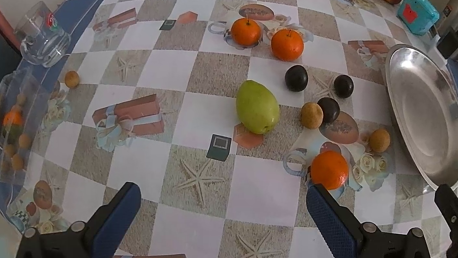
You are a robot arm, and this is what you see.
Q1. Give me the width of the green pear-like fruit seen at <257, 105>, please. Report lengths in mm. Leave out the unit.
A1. 48

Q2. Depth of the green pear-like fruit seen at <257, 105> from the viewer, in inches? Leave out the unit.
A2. 6.9

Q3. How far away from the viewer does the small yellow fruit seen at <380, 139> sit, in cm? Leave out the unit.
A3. 16.9

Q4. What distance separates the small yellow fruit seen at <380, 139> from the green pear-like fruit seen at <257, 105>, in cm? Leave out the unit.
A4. 14.6

